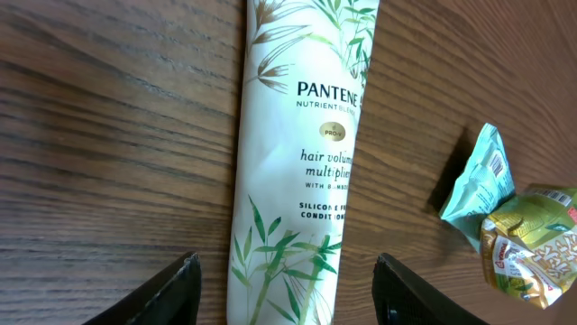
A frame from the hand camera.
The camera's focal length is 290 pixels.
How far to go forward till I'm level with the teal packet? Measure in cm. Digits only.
13.6

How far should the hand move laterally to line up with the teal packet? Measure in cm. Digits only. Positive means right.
16.1

